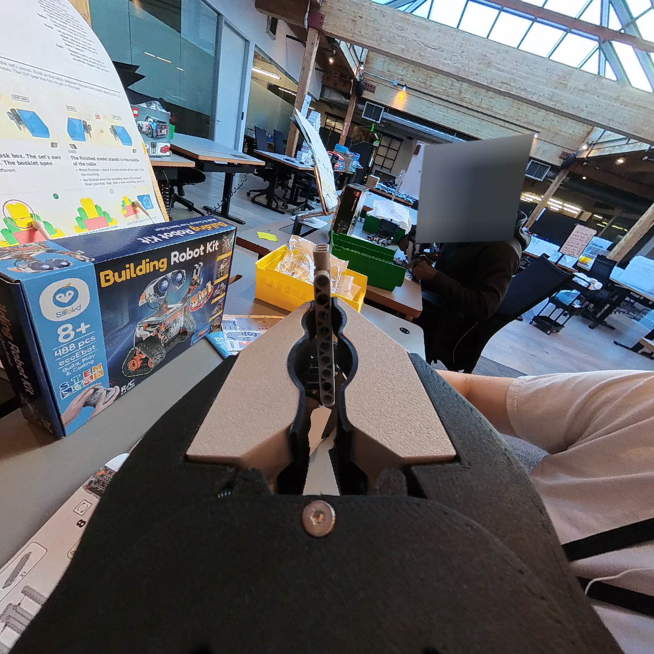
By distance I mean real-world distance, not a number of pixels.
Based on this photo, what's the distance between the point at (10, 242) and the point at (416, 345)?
0.803 m
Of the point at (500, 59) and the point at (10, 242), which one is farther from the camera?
Farther: the point at (500, 59)
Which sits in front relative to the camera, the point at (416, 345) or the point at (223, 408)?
The point at (223, 408) is the nearer one.
